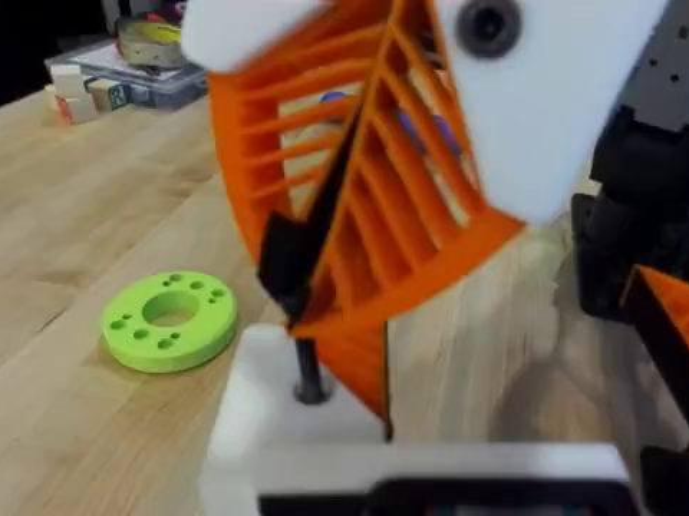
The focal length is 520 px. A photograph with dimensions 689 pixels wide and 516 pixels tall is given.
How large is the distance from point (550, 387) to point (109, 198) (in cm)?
43.3

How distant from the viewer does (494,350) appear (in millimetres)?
382

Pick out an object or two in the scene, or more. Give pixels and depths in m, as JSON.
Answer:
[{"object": "small white angular plastic holder", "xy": [253, 416], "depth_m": 0.105}, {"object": "small black screw", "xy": [310, 384], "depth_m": 0.108}]

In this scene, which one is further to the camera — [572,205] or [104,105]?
[104,105]

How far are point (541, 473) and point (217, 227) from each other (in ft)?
1.45

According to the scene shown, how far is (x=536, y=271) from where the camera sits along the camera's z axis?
1.511ft

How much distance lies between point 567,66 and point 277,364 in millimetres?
85

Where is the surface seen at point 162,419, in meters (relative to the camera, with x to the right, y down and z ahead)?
(-0.110, 0.098, 0.326)

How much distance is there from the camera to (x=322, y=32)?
4.99 inches

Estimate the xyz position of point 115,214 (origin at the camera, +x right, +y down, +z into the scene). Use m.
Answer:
(-0.211, -0.040, 0.502)

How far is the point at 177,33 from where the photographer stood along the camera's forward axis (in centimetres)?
77.0

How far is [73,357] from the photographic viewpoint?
36.2cm

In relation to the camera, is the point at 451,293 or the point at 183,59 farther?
the point at 183,59

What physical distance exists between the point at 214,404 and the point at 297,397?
9.67 inches

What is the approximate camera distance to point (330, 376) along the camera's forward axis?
116 millimetres

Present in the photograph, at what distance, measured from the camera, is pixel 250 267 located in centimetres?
44.8

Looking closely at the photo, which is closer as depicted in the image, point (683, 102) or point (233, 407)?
point (233, 407)

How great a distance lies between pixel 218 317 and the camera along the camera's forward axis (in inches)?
14.64
